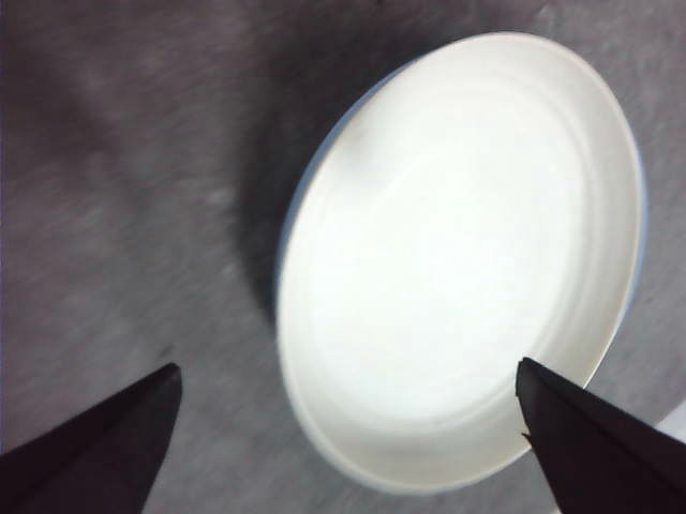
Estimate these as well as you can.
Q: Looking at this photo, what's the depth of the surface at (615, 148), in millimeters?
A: 237 millimeters.
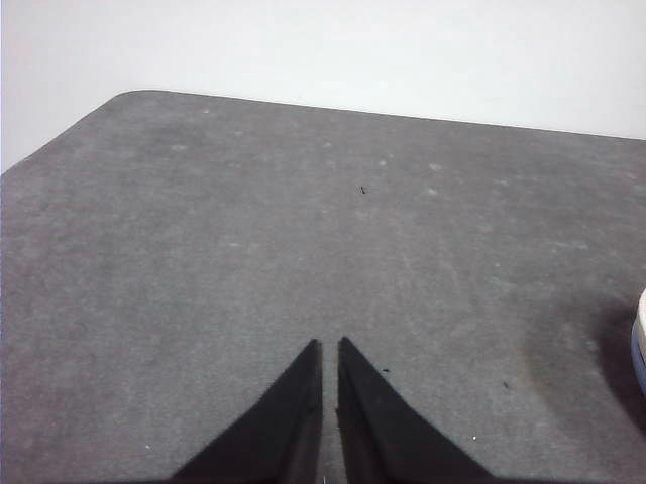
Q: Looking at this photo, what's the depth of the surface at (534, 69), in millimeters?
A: 684 millimeters.
